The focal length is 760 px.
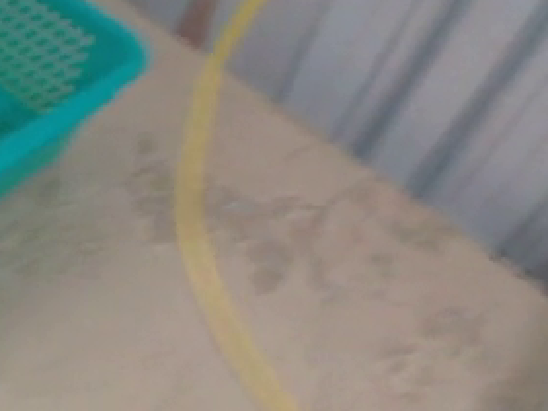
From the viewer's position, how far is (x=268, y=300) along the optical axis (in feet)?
1.85

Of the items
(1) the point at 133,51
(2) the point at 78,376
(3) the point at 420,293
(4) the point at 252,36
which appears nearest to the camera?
(2) the point at 78,376

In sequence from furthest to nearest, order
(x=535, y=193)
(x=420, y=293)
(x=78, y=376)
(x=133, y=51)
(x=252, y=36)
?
(x=252, y=36) → (x=535, y=193) → (x=420, y=293) → (x=133, y=51) → (x=78, y=376)

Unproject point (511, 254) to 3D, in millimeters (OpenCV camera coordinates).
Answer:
(247, 51, 789)

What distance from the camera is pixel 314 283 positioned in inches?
23.47

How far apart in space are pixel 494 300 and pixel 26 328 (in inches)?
15.96

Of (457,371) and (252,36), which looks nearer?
(457,371)

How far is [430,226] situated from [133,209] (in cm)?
28.8

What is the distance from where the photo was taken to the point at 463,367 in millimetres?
597

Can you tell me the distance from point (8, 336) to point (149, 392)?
92mm

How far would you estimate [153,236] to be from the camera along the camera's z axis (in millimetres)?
562

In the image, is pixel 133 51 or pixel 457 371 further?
pixel 457 371

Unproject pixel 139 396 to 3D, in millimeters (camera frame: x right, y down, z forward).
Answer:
(-83, 118, 464)

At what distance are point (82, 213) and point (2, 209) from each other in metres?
0.06

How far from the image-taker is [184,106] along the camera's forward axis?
68.9 centimetres

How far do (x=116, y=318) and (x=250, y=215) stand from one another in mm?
164

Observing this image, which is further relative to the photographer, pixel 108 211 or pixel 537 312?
pixel 537 312

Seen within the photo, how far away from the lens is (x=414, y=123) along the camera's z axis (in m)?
0.77

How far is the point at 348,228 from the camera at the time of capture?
66.1 cm

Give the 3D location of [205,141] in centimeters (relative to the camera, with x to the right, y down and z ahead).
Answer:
(-5.9, -5.5, 66.6)

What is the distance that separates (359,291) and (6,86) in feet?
1.04

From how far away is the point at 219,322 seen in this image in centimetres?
53.1

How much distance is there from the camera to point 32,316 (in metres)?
0.47
